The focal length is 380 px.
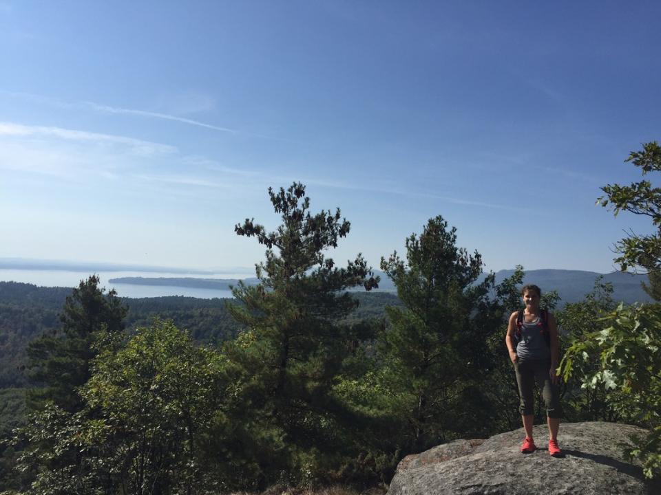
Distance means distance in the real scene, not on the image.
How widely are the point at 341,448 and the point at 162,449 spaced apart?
277 inches

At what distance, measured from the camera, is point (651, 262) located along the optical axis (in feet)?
20.1

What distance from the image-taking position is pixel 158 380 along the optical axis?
444 inches

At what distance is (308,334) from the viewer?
52.3 feet

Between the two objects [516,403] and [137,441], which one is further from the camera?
[516,403]

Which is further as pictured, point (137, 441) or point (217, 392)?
point (217, 392)

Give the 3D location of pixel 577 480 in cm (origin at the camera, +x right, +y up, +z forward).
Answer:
(336, -318, 523)

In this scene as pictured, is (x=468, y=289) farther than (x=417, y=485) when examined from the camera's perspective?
Yes

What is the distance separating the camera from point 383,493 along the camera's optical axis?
11.0m

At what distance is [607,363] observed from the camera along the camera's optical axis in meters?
4.11

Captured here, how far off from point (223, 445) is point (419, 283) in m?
9.86

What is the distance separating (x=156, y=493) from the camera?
12.2 m

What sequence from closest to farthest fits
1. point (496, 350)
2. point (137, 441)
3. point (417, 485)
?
point (417, 485) < point (137, 441) < point (496, 350)

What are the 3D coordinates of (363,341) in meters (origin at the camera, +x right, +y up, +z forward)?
(1.56, -4.40, 17.98)

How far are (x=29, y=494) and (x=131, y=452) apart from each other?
2588mm

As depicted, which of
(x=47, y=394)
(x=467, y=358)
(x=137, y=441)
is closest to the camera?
(x=137, y=441)

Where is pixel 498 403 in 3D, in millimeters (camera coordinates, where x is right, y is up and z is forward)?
(8666, -8061, 19859)

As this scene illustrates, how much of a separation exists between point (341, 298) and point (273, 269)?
3261mm

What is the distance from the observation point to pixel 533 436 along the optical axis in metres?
7.27

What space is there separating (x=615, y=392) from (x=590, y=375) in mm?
3956

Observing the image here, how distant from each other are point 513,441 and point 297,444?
10457 mm

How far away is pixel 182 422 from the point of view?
38.8 feet

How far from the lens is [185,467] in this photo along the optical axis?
12.3 meters
